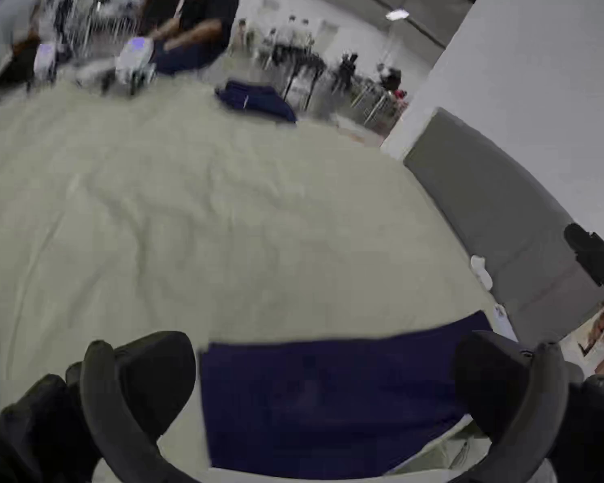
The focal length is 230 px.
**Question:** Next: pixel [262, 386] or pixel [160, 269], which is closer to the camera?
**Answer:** Pixel [262, 386].

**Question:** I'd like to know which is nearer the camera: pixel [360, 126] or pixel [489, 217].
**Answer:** Pixel [489, 217].

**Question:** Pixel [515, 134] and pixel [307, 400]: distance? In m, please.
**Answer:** 1.112 m.

